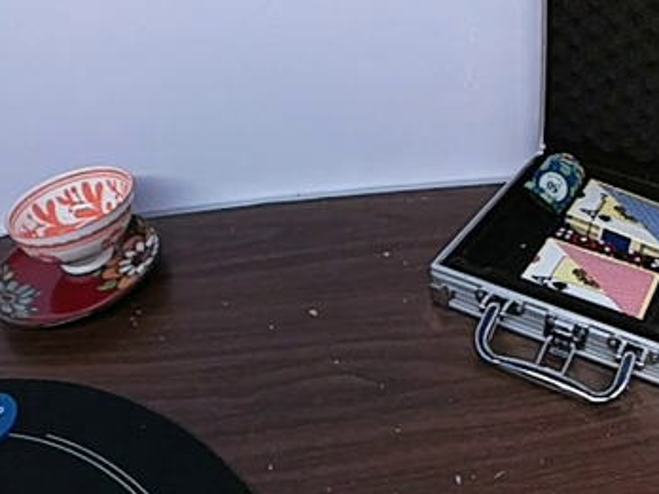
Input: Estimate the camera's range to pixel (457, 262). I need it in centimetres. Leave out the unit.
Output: 43.6
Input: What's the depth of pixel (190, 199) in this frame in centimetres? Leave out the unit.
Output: 62.5
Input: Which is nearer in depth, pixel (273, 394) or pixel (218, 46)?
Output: pixel (273, 394)
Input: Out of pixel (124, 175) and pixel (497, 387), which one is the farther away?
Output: pixel (124, 175)
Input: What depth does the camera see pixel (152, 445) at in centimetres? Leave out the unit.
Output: 36.8
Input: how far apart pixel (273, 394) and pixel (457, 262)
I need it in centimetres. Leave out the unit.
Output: 15.3
